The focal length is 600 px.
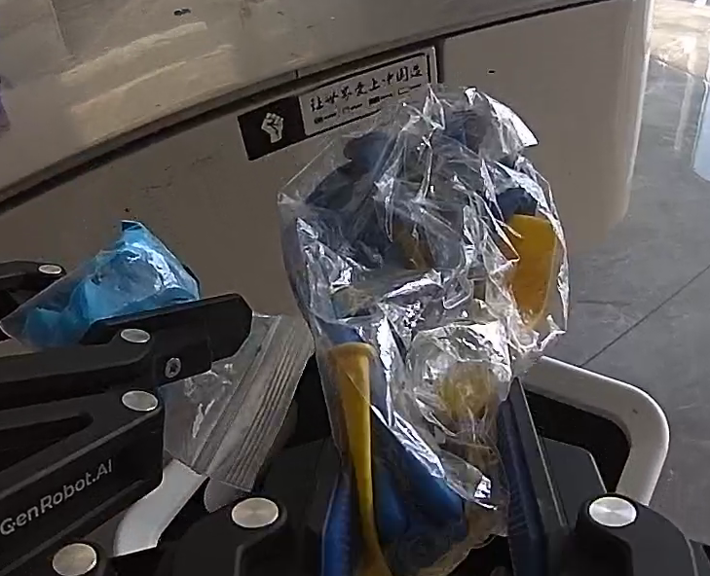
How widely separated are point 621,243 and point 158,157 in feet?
2.151

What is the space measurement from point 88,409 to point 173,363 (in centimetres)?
3.9

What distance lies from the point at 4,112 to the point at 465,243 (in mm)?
336

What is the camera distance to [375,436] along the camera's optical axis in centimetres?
10.4

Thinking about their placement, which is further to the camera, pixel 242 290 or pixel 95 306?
pixel 242 290

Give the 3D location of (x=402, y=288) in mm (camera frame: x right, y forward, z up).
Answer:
(10, 130, 0)

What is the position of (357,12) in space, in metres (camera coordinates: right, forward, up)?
(-0.002, 0.344, 0.170)

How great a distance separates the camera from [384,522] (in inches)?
4.01

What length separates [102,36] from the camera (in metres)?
0.410

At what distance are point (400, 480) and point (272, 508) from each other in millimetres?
31

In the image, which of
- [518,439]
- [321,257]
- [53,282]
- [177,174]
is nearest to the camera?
[518,439]

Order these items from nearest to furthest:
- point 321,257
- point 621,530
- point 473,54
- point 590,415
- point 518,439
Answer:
point 621,530, point 518,439, point 321,257, point 590,415, point 473,54

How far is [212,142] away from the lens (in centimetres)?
29.8

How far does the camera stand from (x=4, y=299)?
0.141m

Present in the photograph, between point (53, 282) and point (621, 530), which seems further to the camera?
point (53, 282)

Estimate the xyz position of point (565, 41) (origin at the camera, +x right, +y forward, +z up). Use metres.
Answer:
(0.138, 0.360, 0.166)

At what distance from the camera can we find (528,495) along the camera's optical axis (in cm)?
8.3

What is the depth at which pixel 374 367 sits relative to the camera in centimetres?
11.1

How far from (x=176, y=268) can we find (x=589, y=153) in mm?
382

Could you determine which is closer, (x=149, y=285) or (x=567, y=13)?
(x=149, y=285)

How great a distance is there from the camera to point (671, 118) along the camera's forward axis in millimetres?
995

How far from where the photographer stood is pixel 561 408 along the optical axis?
0.906ft
